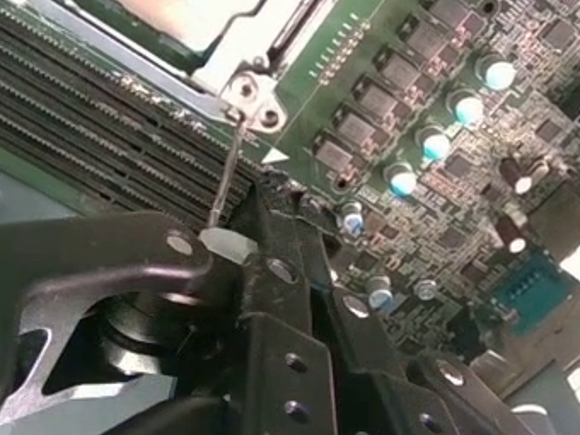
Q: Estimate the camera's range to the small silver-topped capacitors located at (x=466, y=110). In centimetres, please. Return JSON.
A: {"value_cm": 20.2}
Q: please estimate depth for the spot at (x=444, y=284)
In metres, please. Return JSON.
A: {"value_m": 0.242}
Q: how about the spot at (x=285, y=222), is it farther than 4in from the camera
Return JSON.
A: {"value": true}
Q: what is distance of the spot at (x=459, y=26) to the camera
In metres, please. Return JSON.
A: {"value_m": 0.193}
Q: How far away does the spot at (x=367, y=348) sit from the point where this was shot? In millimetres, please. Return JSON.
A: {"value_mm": 111}
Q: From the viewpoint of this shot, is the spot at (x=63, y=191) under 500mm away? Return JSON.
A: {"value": true}
